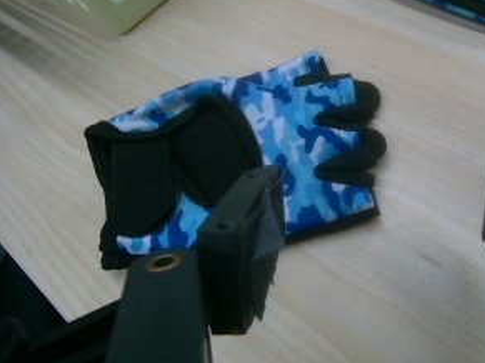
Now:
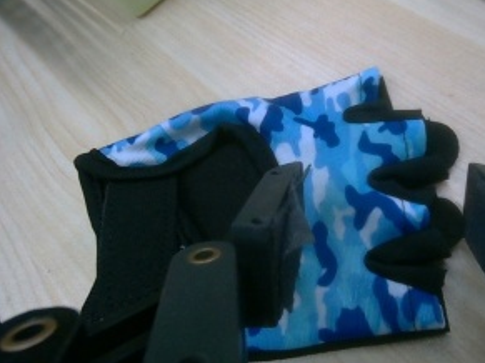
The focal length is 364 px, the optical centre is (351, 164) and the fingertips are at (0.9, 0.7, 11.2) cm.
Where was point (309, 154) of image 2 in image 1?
[269, 110]
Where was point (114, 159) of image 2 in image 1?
[117, 126]
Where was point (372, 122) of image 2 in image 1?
[314, 83]
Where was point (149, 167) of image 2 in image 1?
[145, 132]
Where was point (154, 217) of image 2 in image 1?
[152, 167]
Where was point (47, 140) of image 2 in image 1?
[50, 133]
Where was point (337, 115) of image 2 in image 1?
[289, 83]
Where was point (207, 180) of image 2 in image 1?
[192, 139]
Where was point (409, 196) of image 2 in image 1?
[343, 126]
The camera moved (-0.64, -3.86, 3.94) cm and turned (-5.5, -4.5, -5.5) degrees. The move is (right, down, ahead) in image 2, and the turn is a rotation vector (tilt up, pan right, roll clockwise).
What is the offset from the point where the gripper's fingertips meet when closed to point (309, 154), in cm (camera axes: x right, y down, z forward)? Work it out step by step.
In image 1: (269, 110)
Lens distortion: small
With the camera's turn undone = (269, 110) rotated by (5.5, 4.5, 5.5) degrees = (304, 68)
Parallax in y = 68 - 154 = -86 px
Pixels from centre = 68 - 164 = -96 px
Depth = (focal length · move down - pixels from centre · move ahead) / parallax = (364 · (-3.86) - (-96) · 3.94) / (-86) = (-1405.04 - (-378.24)) / (-86) = -1026.8 / (-86) = 11.9 cm
Right of the camera = (x - centre x) · depth / focal length = (309 - 351) · 11.9 / 364 = -1.4 cm
Down from the camera = (y - centre y) · depth / focal length = (154 - 164) · 11.9 / 364 = -0.3 cm
From the fingertips = (right, down, depth) - fingertips = (-1.4, -0.3, 11.9) - (0.9, 0.7, 11.2) = (-2.3, -1.0, 0.7) cm
Would closing now pinch that exact spot? maybe
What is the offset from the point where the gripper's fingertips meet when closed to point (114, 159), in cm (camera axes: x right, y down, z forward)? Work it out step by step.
In image 1: (117, 126)
Lens distortion: small
With the camera's turn undone = (117, 126) rotated by (5.5, 4.5, 5.5) degrees = (158, 72)
Parallax in y = 72 - 159 = -87 px
Pixels from centre = 72 - 164 = -92 px
Depth = (focal length · move down - pixels from centre · move ahead) / parallax = (364 · (-3.86) - (-92) · 3.94) / (-87) = (-1405.04 - (-362.48)) / (-87) = -1042.56 / (-87) = 12.0 cm
Right of the camera = (x - centre x) · depth / focal length = (114 - 351) · 12.0 / 364 = -7.8 cm
Down from the camera = (y - centre y) · depth / focal length = (159 - 164) · 12.0 / 364 = -0.2 cm
From the fingertips = (right, down, depth) - fingertips = (-7.8, -0.2, 12.0) - (0.9, 0.7, 11.2) = (-8.7, -0.9, 0.8) cm
Would closing now pinch that exact spot? no
